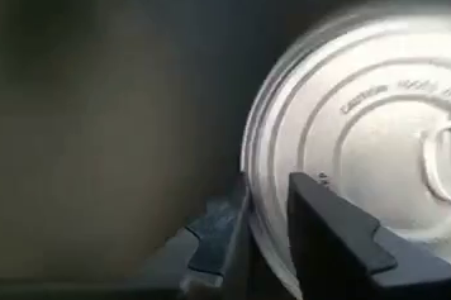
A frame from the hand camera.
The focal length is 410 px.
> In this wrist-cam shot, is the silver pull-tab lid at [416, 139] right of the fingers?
Yes
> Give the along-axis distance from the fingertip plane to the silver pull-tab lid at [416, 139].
0.3 inches forward.
